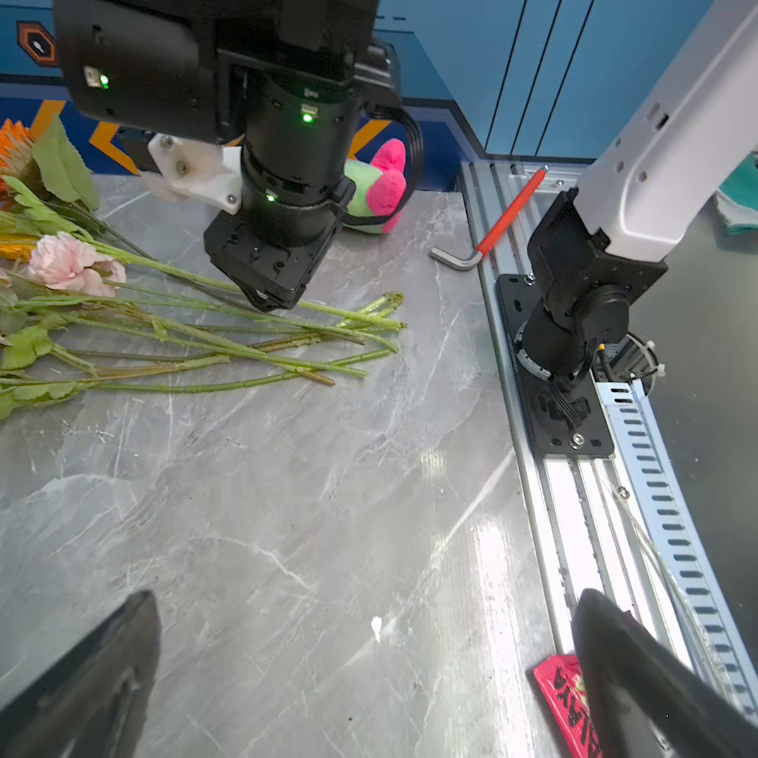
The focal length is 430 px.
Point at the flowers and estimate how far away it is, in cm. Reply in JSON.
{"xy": [72, 263], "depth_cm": 39.0}
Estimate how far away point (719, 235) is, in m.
0.546
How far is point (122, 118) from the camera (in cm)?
19.0
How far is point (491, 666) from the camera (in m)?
0.283
